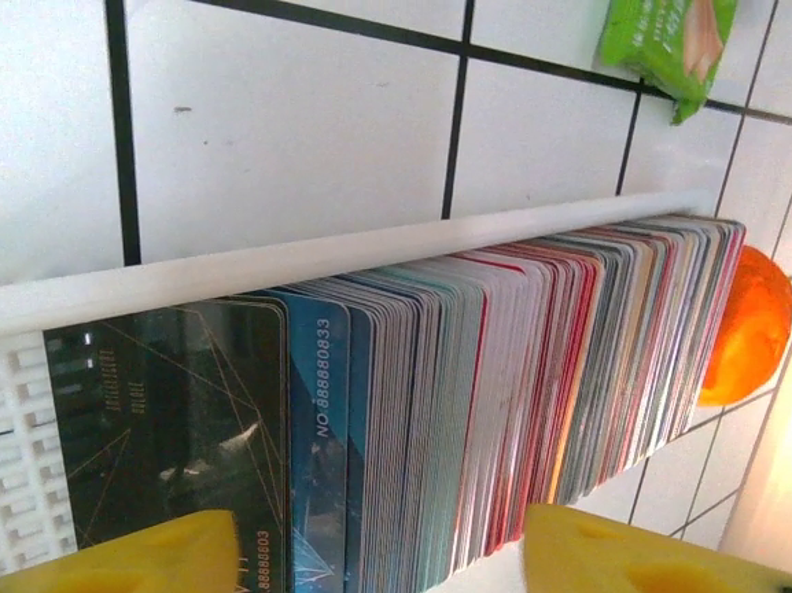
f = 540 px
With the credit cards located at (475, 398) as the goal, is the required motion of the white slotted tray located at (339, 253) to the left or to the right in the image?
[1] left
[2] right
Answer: [2] right
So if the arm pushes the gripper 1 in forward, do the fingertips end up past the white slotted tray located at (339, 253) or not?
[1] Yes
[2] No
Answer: [2] No
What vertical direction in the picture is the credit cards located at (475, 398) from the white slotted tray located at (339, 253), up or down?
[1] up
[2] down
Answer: [2] down
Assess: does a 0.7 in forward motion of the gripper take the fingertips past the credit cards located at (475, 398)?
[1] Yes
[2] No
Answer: [2] No
